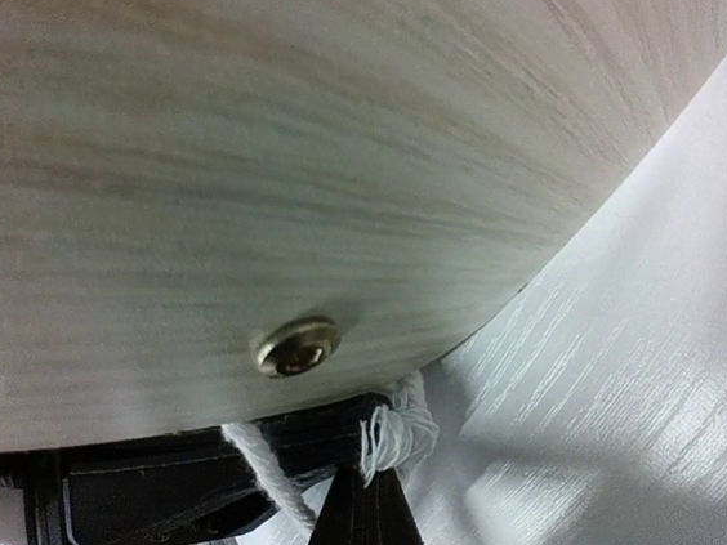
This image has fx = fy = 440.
I'd like to know which is nearer the camera: the point at [103, 539] or the brass screw at pixel [294, 345]. Format: JSON
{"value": "brass screw at pixel [294, 345]"}
I'd like to know which is nearer the camera: the point at [275, 421] or the point at [445, 4]. Format: JSON
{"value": "point at [445, 4]"}
I'd like to know which is nearer the camera: the point at [647, 420] or the point at [472, 35]. Format: JSON
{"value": "point at [472, 35]"}
Determine whether the point at [592, 236] is located at a distance greater than 190 mm from the camera. Format: JSON
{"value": false}
Estimate depth: the point at [589, 344]. Measure in mm. Roughly is fine. Format: JSON
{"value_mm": 76}
